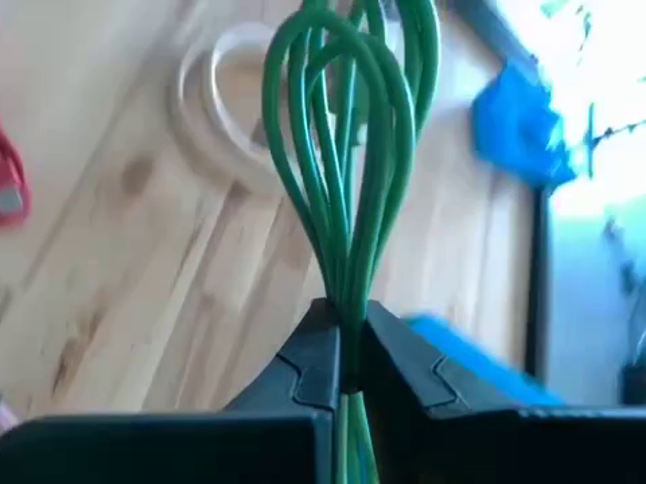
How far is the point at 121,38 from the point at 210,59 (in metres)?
0.07

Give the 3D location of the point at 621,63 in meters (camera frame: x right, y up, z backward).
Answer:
(2.074, 1.243, -3.068)

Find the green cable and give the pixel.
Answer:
(343, 149)

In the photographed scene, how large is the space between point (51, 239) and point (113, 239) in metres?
0.04

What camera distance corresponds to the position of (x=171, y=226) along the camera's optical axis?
1.010 ft

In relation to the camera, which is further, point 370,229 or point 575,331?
point 575,331

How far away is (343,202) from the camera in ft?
0.33

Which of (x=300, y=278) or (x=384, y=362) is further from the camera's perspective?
(x=300, y=278)

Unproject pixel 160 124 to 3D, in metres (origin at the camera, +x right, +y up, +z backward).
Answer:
(-0.121, 0.087, -0.319)

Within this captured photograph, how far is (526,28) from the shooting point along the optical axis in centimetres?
71.2

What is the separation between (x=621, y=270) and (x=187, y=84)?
3.22 meters

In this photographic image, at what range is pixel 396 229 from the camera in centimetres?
44.8

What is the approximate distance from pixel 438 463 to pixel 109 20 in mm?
363

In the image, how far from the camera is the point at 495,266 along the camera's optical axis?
540mm

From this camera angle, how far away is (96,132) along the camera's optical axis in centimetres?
29.0

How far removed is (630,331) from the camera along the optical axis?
2.70m

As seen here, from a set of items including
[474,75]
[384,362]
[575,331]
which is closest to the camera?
[384,362]

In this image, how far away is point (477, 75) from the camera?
2.011 ft
